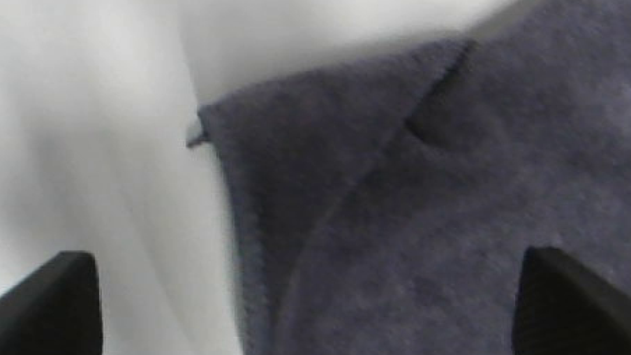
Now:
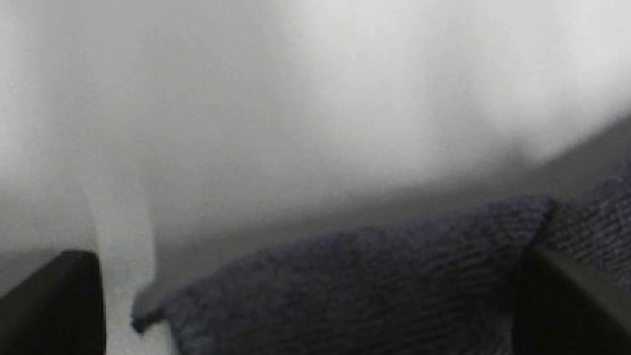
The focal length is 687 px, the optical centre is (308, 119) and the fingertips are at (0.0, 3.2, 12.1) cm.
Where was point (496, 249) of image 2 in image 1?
[422, 67]
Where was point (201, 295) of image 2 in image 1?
[224, 108]
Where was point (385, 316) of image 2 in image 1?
[346, 112]
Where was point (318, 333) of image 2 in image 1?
[300, 124]
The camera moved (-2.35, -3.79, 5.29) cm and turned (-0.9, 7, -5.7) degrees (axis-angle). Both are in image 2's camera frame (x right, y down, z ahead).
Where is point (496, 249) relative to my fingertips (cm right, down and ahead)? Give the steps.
In image 1: (422, 67)
Lens distortion: small
Corrected for the turn = (422, 67) rotated by (0.9, -7, 5.7) degrees = (342, 64)
Shift in y = 64 - 249 = -185 px
Pixels from centre = 64 - 119 = -55 px
Depth = (focal length × move down - pixels from centre × move ahead) / shift = (687 × (-3.79) - (-55) × 5.29) / (-185) = (-2603.73 - (-290.95)) / (-185) = -2312.78 / (-185) = 12.5 cm
Right of the camera = (x - centre x) × depth / focal length = (496 - 308) × 12.5 / 687 = 3.4 cm
Down from the camera = (y - centre y) × depth / focal length = (249 - 119) × 12.5 / 687 = 2.4 cm
From the fingertips = (right, down, depth) - fingertips = (3.4, 2.4, 12.5) - (0.0, 3.2, 12.1) = (3.4, -0.8, 0.4) cm
Would closing now pinch that exact spot? maybe
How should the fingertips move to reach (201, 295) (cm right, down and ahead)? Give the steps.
In image 1: (224, 108)
Lens distortion: small
Corrected for the turn = (224, 108) rotated by (0.9, -7, 5.7) degrees = (139, 84)
Shift in y = 84 - 295 = -211 px
Pixels from centre = 84 - 119 = -35 px
Depth = (focal length × move down - pixels from centre × move ahead) / shift = (687 × (-3.79) - (-35) × 5.29) / (-211) = (-2603.73 - (-185.15)) / (-211) = -2418.58 / (-211) = 11.5 cm
Right of the camera = (x - centre x) × depth / focal length = (201 - 308) × 11.5 / 687 = -1.8 cm
Down from the camera = (y - centre y) × depth / focal length = (295 - 119) × 11.5 / 687 = 2.9 cm
From the fingertips = (right, down, depth) - fingertips = (-1.8, 2.9, 11.5) - (0.0, 3.2, 12.1) = (-1.8, -0.3, -0.6) cm
Would closing now pinch that exact spot? yes
